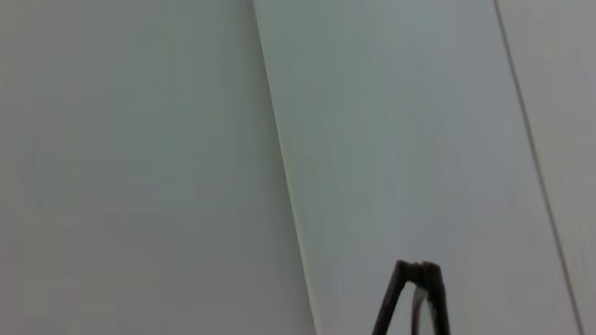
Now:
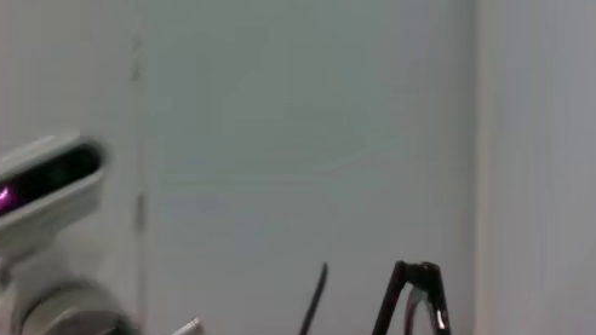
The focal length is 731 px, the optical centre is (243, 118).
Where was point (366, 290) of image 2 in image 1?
out of view
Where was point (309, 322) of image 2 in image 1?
out of view
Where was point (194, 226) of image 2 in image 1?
out of view
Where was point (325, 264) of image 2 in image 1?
out of view
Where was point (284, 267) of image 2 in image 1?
out of view
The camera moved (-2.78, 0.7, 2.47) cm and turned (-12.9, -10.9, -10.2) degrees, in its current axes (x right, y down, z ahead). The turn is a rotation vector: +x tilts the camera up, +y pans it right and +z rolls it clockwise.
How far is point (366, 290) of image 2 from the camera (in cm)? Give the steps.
In image 1: out of view, so can't triangulate
Depth by eye ~ 88.6 cm
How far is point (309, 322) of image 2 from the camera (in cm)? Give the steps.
In image 1: out of view, so can't triangulate
Depth by eye ~ 87.5 cm
